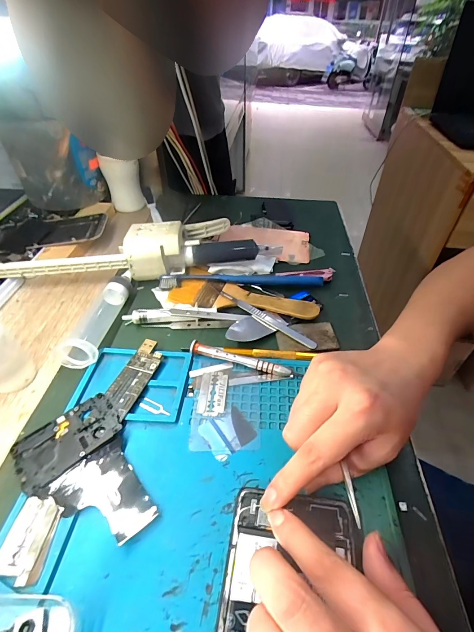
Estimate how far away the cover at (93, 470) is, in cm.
21.6
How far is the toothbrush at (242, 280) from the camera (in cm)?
36.2
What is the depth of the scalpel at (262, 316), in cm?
33.4
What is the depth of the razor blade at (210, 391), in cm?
26.9
